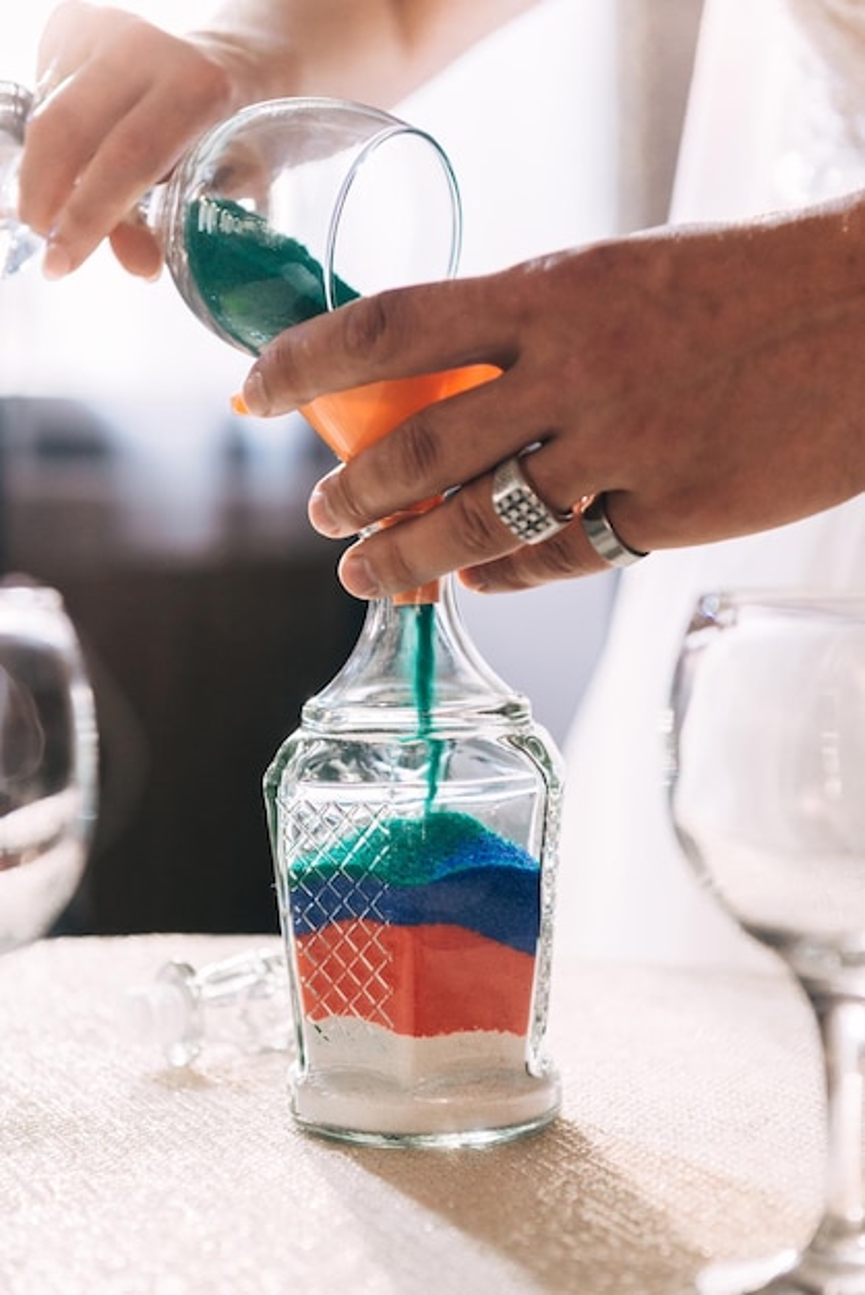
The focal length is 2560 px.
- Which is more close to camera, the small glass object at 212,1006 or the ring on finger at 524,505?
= ring on finger
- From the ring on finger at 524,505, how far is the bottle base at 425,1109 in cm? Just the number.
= 19.3
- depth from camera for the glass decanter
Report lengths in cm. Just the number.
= 80.8
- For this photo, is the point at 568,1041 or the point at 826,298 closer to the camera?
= point at 826,298
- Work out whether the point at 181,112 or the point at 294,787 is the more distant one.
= point at 181,112
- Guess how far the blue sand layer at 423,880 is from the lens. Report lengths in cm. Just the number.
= 80.9
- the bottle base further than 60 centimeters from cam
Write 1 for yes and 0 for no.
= 1
